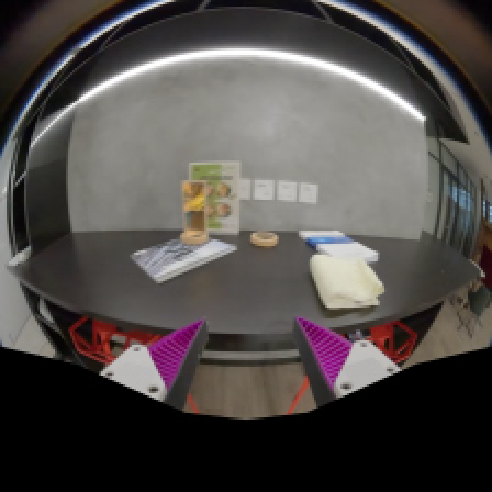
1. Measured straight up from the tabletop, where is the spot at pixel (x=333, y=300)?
Approx. 1.9 cm
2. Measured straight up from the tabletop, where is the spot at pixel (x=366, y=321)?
Approx. 0.0 cm
